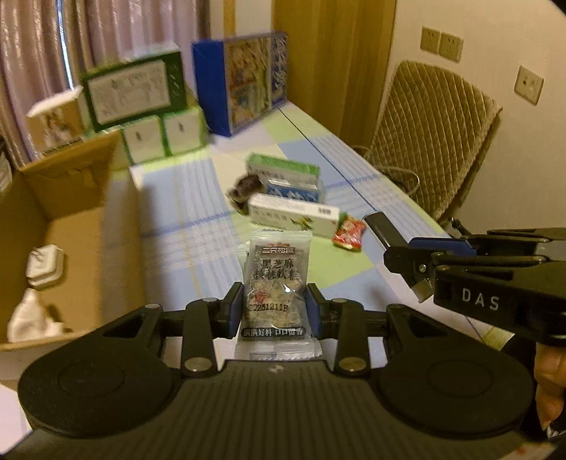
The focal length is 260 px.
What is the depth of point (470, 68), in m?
0.548
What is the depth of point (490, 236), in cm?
13.6
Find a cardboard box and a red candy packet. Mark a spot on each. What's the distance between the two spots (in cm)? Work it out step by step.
Cardboard box: at (63, 200), depth ≈ 36.2 cm
Red candy packet: at (350, 229), depth ≈ 36.6 cm
Difference in the image plane ≈ 49.3 cm
Depth difference = 36.6 − 36.2 = 0.4 cm
Straight-line distance = √(difference in the image plane² + depth difference²) = √(49.3² + 0.4²) = 49.3 cm
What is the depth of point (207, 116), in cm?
56.7
